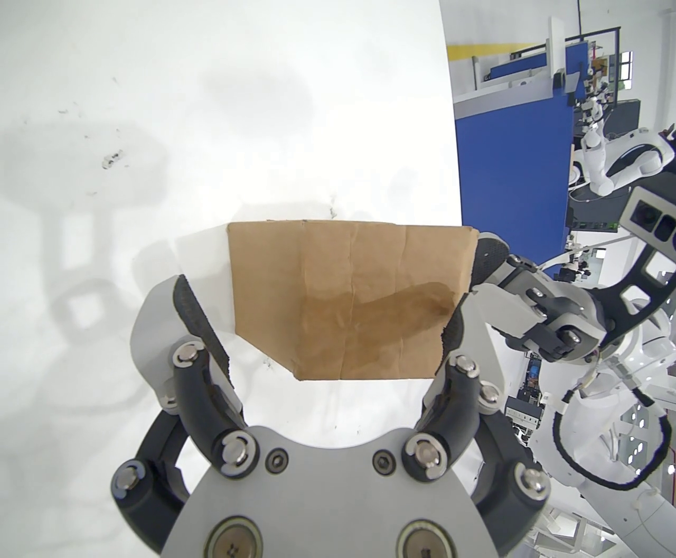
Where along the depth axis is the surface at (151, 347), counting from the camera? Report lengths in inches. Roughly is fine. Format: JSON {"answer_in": 3}
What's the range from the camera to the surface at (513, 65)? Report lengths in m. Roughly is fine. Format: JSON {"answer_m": 2.02}
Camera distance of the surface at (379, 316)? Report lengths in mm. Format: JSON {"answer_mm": 120}
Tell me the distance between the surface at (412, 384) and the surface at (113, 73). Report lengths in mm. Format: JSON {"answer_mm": 477}
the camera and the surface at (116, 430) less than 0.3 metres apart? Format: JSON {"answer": true}
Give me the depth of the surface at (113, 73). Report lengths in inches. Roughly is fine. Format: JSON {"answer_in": 5}
